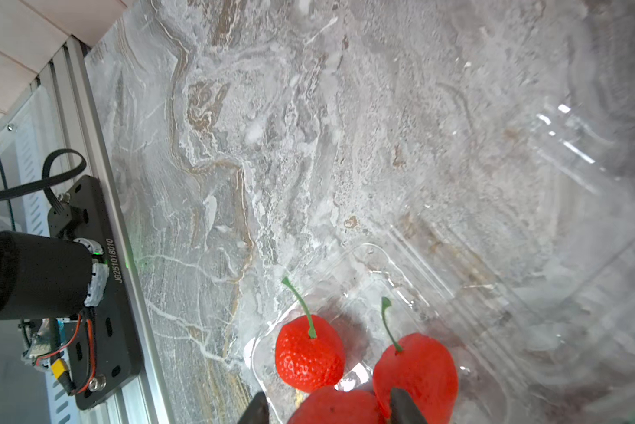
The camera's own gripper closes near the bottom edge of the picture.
Question: 30 mm forward along the gripper axis — would that still leave it short of the strawberry at column 310, row 356? (yes/no)
Answer: Yes

Question: If I wanted my jaws lined up with the strawberry at column 310, row 356, how far would I slide sideways? Use millimetres. Roughly is fine. Reply in plain English.
Answer: Looks like 12 mm to the left.

